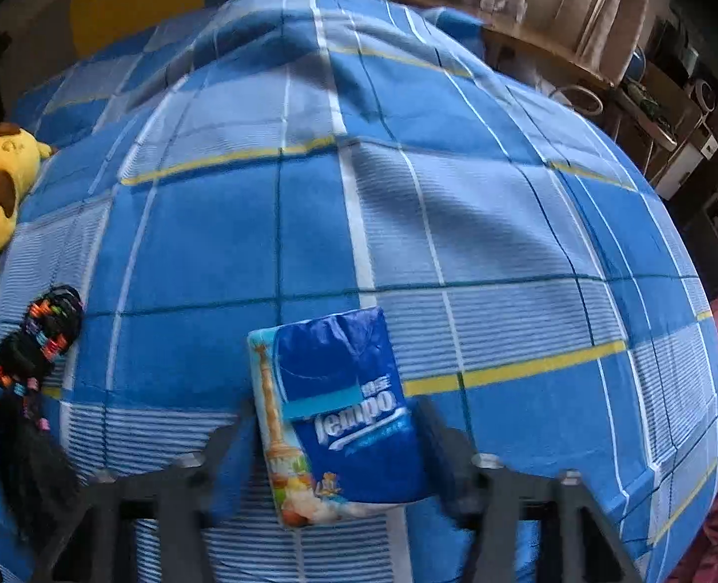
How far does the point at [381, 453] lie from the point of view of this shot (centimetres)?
8.8
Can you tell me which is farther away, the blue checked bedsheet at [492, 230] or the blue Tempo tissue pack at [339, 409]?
blue checked bedsheet
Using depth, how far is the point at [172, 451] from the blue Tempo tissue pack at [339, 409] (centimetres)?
8.1
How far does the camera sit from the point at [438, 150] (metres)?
0.196
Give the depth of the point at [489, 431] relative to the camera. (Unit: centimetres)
11.7
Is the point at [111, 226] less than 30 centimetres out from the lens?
Yes.
